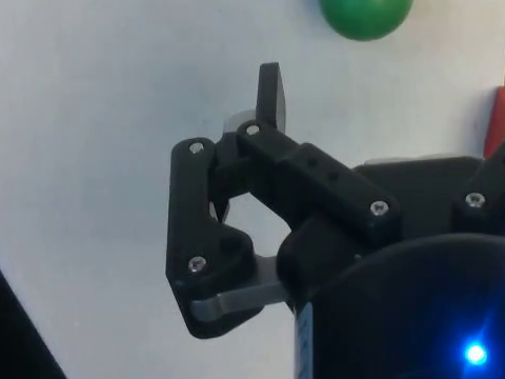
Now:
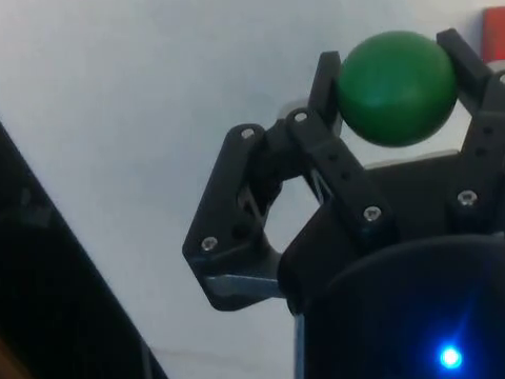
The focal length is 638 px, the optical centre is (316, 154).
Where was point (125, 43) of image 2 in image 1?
[107, 100]
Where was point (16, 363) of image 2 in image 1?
out of view
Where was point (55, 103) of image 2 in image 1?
[14, 159]
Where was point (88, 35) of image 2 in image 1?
[65, 89]
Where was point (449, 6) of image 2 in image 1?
[464, 83]
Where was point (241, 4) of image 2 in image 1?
[245, 68]
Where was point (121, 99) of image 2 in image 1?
[93, 158]
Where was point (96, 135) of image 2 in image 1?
[58, 194]
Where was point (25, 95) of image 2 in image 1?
out of view
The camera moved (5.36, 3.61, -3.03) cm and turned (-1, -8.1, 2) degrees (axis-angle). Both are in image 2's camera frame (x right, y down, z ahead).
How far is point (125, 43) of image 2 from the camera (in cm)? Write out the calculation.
Match in image 1: (107, 100)
Lens distortion: small
Without the rotation = (107, 100) rotated by (1, 8.1, -2) degrees = (201, 96)
Disparity in x = 201 − 125 = 76 px
Pixels from centre = 201 − 316 = -115 px
Depth = (focal length × move right − pixels from centre × move ahead) ÷ disparity = (638 × 5.36 − (-115) × (-3.03)) ÷ 76 = (3419.68 − 348.45) ÷ 76 = 3071.23 ÷ 76 = 40.4 cm
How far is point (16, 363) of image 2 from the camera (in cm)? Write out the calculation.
Match in image 1: out of view, so can't triangulate
Estimated depth ≈ 74.6 cm
